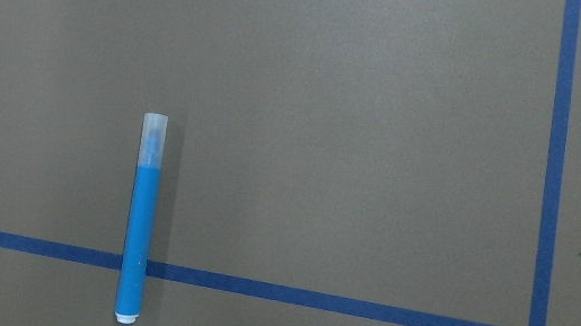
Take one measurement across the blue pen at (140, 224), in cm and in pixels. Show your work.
True span: about 13.3 cm
Endpoints: (125, 322), (157, 114)
Span in pixels = sqrt((157 - 125)^2 + (322 - 114)^2) = 210 px
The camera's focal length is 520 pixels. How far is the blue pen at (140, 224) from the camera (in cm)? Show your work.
Distance from the camera = focal length * true span / span in pixels = 520 * 13.3 / 210 = 32.9 cm
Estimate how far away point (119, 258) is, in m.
0.341
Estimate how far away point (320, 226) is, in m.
0.336
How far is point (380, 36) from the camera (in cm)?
34.9
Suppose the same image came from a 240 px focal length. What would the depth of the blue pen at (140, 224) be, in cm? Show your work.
Distance from the camera = focal length * true span / span in pixels = 240 * 13.3 / 210 = 15.2 cm
